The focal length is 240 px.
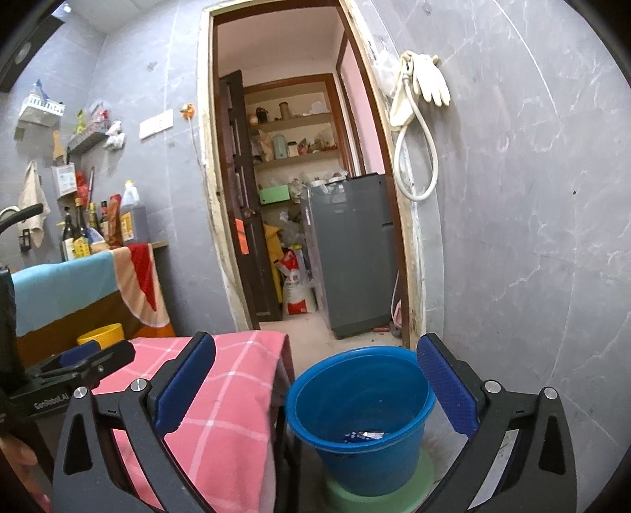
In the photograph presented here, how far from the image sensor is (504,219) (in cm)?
47.8

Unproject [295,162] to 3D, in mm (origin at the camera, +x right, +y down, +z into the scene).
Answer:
(-151, -895, 2031)

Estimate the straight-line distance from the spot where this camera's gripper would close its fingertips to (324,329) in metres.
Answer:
1.426

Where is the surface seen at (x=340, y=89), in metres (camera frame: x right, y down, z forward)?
(0.244, -1.556, 1.763)

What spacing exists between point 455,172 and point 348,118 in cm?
149.4

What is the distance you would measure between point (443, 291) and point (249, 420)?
88.8 cm

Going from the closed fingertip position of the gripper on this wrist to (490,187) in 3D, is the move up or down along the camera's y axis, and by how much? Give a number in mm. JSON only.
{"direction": "up", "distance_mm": 241}

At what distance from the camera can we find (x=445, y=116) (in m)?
0.598

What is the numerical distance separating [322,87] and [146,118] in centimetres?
176.0

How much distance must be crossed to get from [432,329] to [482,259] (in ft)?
1.416

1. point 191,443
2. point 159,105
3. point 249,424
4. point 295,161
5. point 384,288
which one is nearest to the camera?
point 191,443

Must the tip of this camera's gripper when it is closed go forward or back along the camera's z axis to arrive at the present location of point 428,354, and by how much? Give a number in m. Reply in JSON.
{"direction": "back", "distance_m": 0.033}

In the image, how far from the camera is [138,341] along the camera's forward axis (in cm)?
47.2

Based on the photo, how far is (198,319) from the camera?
875 millimetres

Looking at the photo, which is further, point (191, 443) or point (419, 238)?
point (419, 238)

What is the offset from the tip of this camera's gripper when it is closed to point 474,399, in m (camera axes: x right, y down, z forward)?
(0.052, 0.009, -0.072)

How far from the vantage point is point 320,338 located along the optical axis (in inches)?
54.93

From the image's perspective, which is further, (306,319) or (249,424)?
(306,319)

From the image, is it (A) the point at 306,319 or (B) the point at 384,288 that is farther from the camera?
(A) the point at 306,319

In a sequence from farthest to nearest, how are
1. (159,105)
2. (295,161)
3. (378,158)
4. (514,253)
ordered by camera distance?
(295,161)
(378,158)
(159,105)
(514,253)

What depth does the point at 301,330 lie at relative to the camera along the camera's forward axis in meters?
1.532

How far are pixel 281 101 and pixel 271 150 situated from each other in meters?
0.544

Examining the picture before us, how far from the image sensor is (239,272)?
92.2 cm

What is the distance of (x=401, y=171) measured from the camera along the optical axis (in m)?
0.812

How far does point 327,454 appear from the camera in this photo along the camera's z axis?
297 millimetres

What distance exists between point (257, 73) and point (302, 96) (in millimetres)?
505

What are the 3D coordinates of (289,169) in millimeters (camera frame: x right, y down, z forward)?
(-210, -832, 2037)
